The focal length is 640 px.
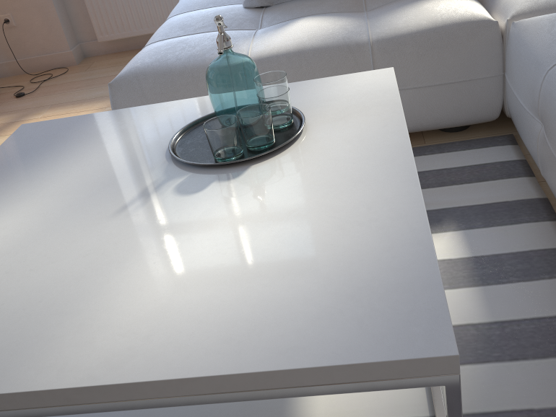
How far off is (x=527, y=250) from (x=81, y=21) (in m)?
3.41

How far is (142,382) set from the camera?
87 cm

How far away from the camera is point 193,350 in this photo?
35.5 inches

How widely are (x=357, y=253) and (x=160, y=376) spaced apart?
36 centimetres

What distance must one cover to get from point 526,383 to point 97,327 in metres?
0.85

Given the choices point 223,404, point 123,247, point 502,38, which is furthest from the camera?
point 502,38

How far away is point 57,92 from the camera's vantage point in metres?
3.69

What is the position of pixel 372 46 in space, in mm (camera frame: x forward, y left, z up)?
(2098, -308, 530)

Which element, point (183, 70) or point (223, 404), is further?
point (183, 70)

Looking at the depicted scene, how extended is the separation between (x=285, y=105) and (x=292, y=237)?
476 mm

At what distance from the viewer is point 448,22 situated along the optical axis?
2070 mm

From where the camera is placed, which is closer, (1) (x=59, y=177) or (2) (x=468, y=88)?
(1) (x=59, y=177)

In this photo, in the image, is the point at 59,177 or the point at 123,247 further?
the point at 59,177

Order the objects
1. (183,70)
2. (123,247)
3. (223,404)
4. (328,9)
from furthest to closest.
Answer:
(328,9), (183,70), (223,404), (123,247)

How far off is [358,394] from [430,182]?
89 cm

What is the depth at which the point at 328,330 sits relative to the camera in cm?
88

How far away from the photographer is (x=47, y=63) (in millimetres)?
4134

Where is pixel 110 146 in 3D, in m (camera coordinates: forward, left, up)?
(1.62, 0.42, 0.16)

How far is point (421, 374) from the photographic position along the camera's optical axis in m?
0.82

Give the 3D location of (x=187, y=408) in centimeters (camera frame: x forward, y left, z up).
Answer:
(140, 20, -44)

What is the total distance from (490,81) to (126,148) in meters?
1.22

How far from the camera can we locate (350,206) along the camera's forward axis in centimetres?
115

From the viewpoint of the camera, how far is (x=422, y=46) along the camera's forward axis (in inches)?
81.5
